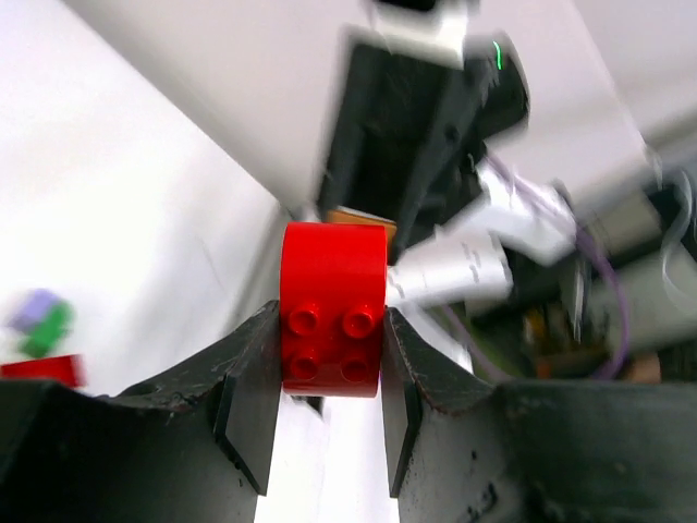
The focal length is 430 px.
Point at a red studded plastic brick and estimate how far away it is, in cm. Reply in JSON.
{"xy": [332, 264], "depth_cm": 12.8}
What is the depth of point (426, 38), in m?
0.243
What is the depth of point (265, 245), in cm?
71.7
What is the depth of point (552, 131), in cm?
69.6
